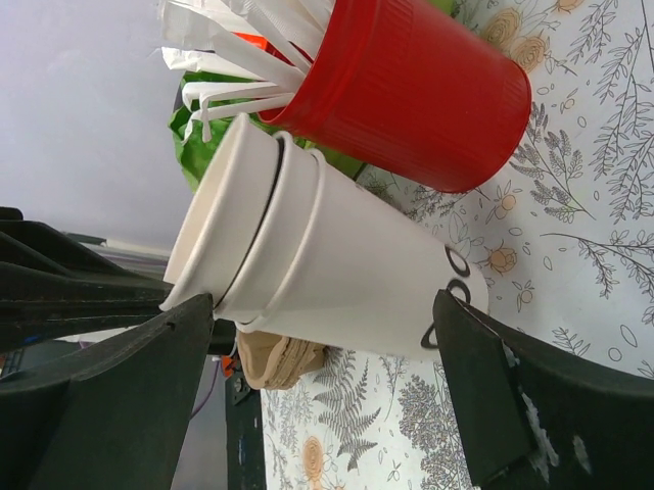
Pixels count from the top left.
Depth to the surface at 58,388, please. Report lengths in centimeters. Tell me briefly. The camera is 6.4 cm from the surface at 58,388.
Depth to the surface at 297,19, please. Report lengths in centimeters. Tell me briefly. The camera is 18.0 cm from the surface at 297,19.
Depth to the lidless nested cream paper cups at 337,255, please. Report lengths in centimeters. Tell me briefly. The camera is 16.3 cm from the lidless nested cream paper cups at 337,255.
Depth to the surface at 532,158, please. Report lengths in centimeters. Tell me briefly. The camera is 25.6 cm from the surface at 532,158.
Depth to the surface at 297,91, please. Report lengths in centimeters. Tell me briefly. The camera is 21.5 cm from the surface at 297,91.
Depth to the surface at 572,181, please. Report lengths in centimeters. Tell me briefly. The camera is 23.1 cm from the surface at 572,181.
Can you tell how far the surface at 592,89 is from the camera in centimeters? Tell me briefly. Approximately 23.1 cm.
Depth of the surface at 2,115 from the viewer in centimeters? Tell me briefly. 59.8 cm or so.
